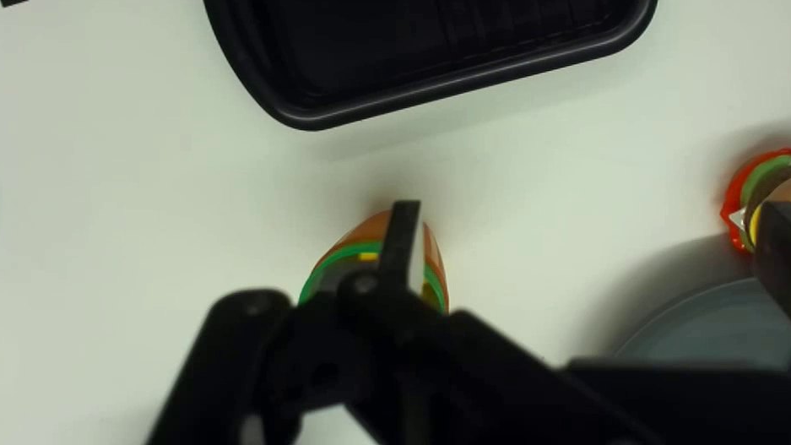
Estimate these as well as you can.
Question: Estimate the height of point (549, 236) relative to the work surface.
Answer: 0.0 centimeters

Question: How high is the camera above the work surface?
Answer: 37.9 centimeters

